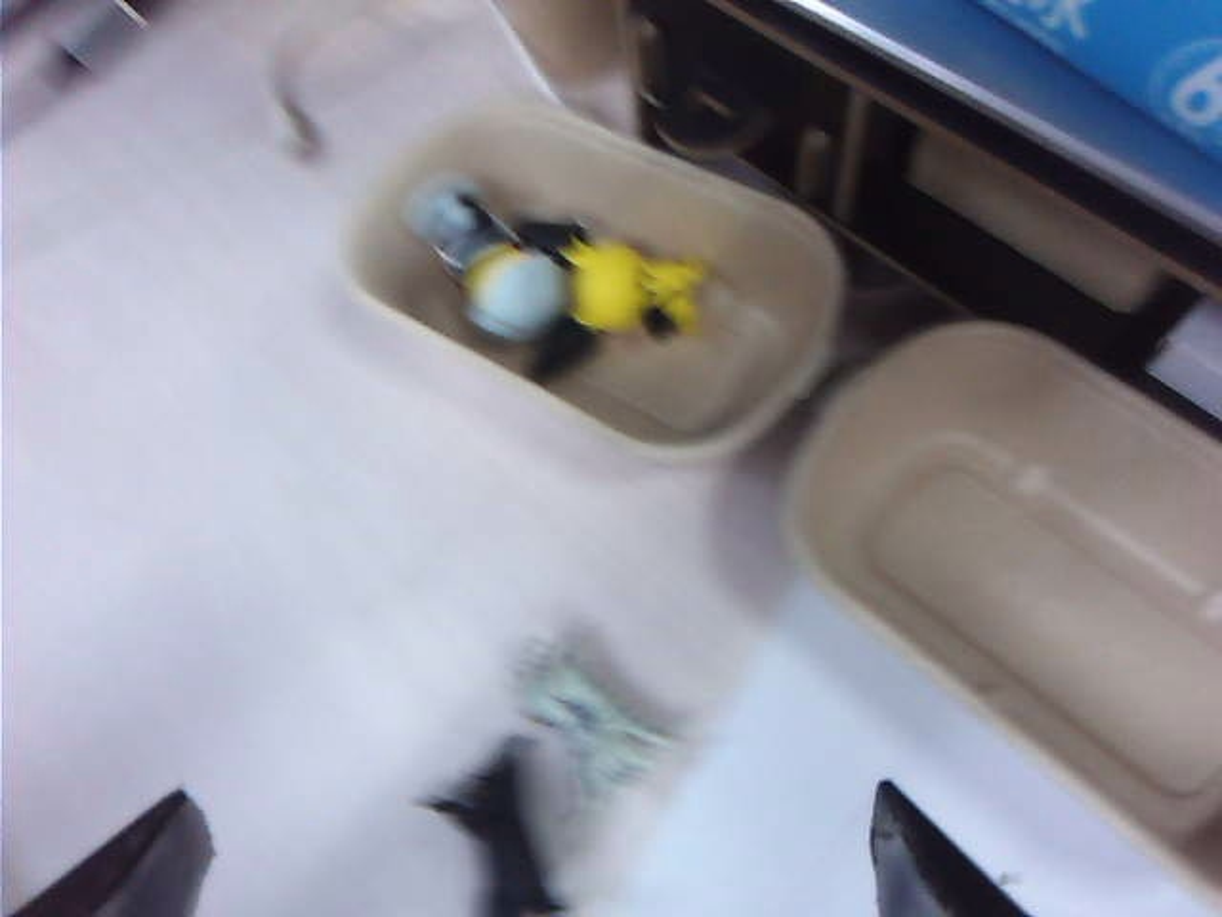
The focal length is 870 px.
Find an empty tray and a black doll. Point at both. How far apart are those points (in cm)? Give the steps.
Empty tray: at (1030, 574), depth ≈ 29.6 cm
Black doll: at (501, 826), depth ≈ 27.8 cm
Difference across the image ≈ 19.4 cm
Depth difference = 29.6 - 27.8 = 1.8 cm
Distance = √(difference across the image² + depth difference²) = √(19.4² + 1.8²) = 19.5 cm
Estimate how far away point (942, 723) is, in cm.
28.1
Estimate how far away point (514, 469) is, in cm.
33.6
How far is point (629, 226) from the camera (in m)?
0.361
